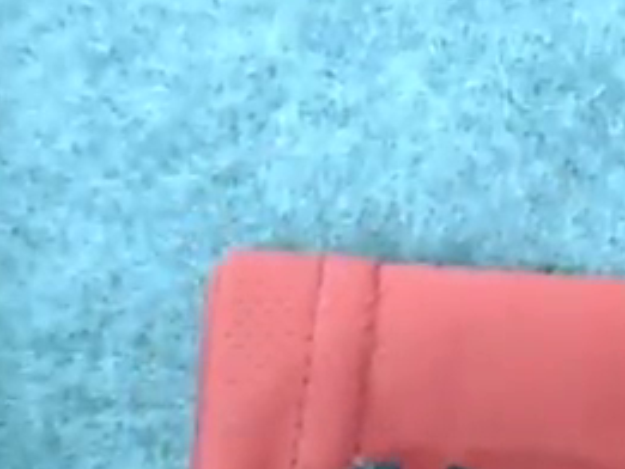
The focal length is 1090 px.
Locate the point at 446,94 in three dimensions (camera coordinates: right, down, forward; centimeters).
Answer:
(1.8, -1.9, 14.5)

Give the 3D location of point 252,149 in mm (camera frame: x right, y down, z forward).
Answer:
(-8, -11, 146)

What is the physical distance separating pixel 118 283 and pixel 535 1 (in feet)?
0.218

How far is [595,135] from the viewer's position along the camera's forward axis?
143mm

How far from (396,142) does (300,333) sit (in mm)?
29

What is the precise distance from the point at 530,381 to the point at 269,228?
0.128 ft

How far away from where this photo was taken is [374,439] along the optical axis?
5.17 inches

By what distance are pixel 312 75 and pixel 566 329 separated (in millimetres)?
47

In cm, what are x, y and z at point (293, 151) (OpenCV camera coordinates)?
(-0.2, -1.1, 14.5)

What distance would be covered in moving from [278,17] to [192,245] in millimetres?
33

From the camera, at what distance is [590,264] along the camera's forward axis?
0.456 feet

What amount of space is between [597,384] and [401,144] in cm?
4.0

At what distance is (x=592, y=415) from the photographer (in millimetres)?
131

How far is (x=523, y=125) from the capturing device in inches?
5.66

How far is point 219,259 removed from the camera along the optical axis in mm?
143

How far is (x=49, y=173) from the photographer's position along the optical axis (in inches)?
5.78

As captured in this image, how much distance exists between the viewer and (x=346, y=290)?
0.136 m

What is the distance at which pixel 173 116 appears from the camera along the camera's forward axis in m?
0.147
